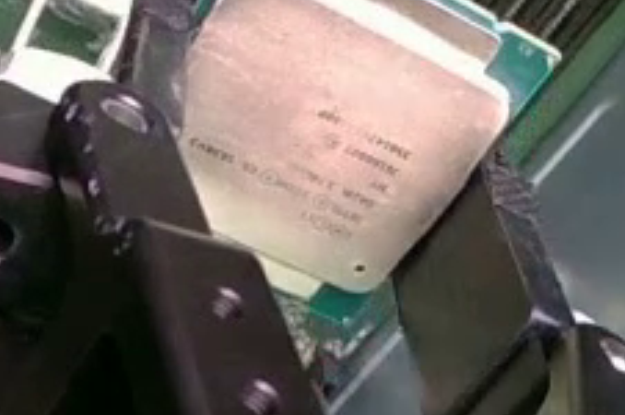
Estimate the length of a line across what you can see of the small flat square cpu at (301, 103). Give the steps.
True span ≈ 4.3 cm
Edges: (189, 40), (457, 190)
Apparent span = sqrt((457 - 189)^2 + (190 - 40)^2) = 307 px
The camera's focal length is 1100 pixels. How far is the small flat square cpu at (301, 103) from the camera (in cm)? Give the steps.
Distance = focal length * true span / apparent span = 1100 * 4.3 / 307 = 15.4 cm
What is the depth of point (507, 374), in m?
0.130
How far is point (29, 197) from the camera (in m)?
0.107
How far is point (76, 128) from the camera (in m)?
0.111
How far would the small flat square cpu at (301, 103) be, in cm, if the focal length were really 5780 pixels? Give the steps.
Distance = focal length * true span / apparent span = 5780 * 4.3 / 307 = 81.0 cm
